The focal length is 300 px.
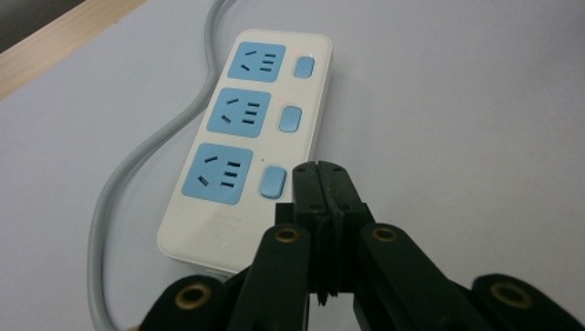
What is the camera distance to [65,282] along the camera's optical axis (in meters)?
0.18

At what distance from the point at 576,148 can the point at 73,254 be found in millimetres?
329

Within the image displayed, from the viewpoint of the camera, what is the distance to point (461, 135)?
7.97 inches

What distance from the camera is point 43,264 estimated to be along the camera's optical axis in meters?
0.19

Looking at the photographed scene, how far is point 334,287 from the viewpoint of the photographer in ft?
0.26

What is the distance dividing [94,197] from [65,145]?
5.6cm

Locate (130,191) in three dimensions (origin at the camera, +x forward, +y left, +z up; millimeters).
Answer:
(204, 111, -17)

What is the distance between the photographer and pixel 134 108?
0.773 feet

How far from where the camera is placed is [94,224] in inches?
7.40

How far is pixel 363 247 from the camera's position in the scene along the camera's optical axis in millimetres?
71

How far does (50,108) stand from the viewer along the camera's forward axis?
243 millimetres

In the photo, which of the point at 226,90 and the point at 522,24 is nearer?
the point at 226,90

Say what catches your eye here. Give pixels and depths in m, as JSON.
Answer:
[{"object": "power strip", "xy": [244, 138], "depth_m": 0.179}]

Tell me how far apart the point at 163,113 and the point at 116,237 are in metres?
0.10

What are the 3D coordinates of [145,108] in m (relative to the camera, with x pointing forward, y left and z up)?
(0.235, 0.116, 0.045)

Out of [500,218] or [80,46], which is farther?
[80,46]

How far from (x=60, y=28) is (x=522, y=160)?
416 millimetres

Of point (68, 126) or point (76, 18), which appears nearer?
point (68, 126)
